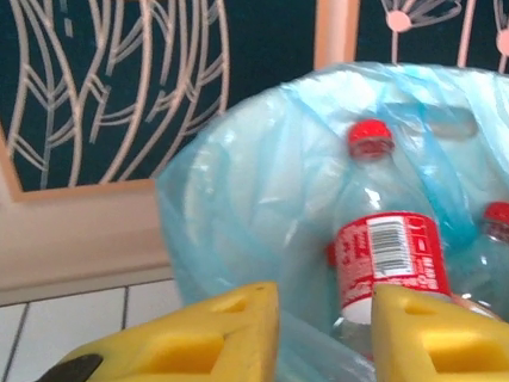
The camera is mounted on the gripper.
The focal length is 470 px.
Prompt: how far left or right do the fingers have to go to be in line with the red-capped bottle at 386,232
(in millimetres) A rough figure will do.
Response: 36 millimeters to the right

Prompt: Would the gripper still be short of the red-capped bottle at 386,232 after advancing 300 millimeters in the direction it points? (yes/no)
Response: no

